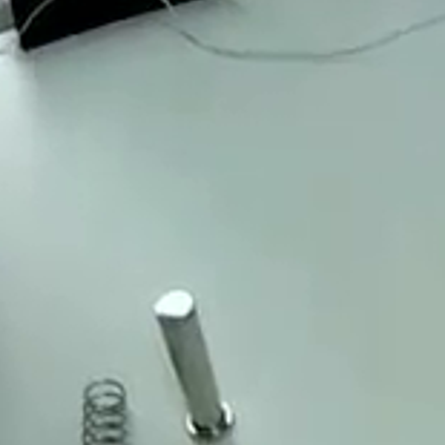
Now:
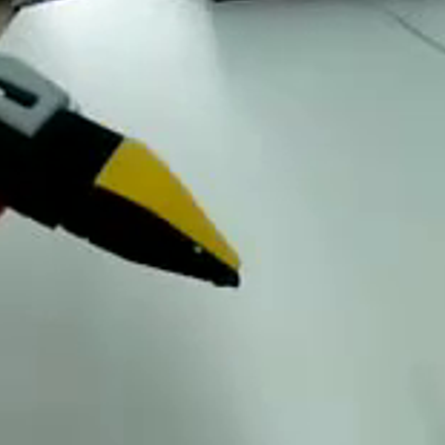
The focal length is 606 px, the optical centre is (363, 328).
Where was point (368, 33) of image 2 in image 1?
[158, 50]
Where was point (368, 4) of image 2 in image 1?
[155, 24]
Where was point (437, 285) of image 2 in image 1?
[173, 252]
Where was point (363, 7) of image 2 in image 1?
[150, 27]
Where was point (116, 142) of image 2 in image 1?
out of view
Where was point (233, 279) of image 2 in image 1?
out of view
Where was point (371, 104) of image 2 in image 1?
[141, 115]
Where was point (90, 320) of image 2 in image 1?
out of view
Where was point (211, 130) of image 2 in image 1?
[8, 169]
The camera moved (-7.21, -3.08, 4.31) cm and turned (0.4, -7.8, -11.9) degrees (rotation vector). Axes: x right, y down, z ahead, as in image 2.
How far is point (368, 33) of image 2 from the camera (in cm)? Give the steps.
Same point in image 1: (158, 50)
Lens distortion: too large to triangulate
Depth ≈ 44.2 cm
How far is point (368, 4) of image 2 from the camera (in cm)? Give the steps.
Same point in image 1: (155, 24)
Lens distortion: too large to triangulate
Depth ≈ 50.2 cm
